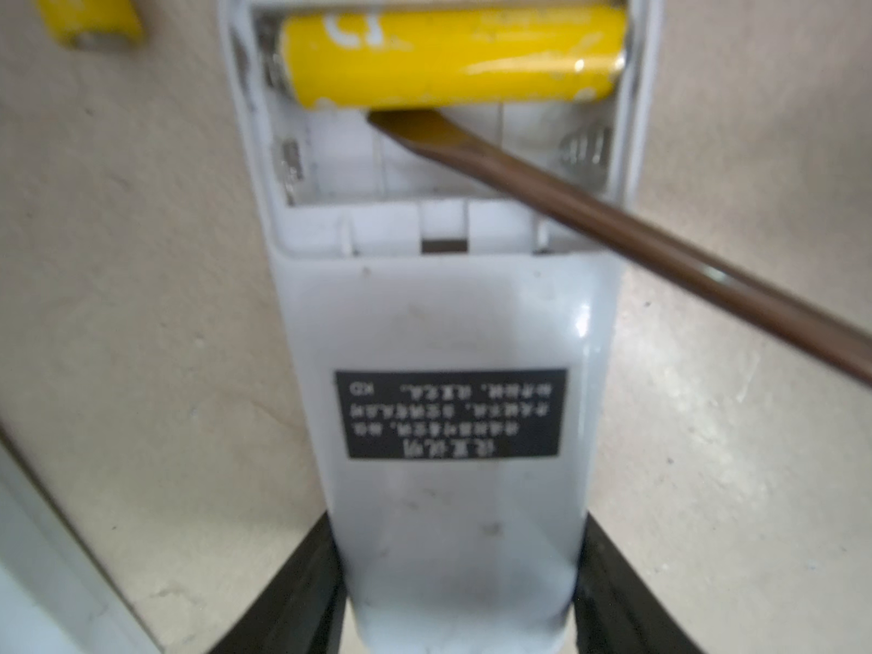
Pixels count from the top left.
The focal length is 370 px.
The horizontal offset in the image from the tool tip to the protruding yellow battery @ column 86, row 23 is 4.7 cm left.
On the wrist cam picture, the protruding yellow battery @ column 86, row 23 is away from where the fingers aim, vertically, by 9.8 cm up.
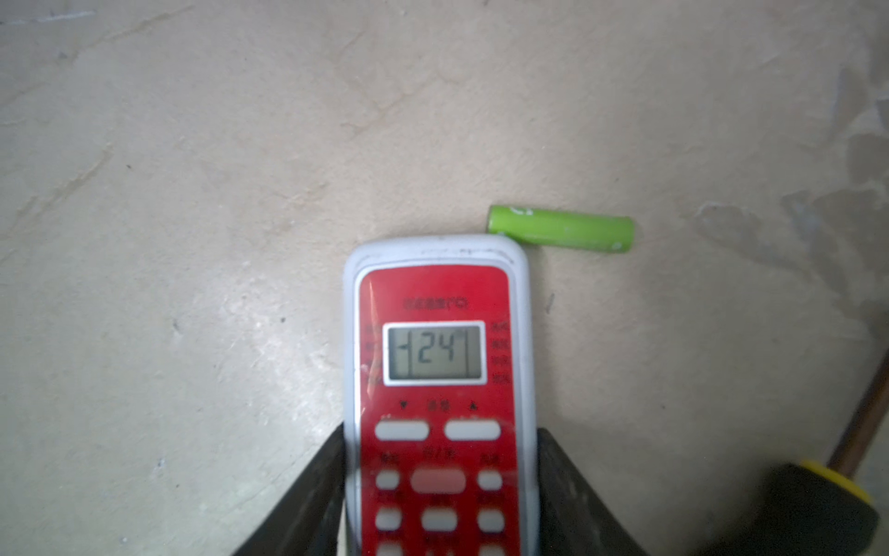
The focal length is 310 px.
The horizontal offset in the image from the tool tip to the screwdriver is 9.6 cm right.
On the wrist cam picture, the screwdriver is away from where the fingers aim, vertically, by 0.3 cm down.
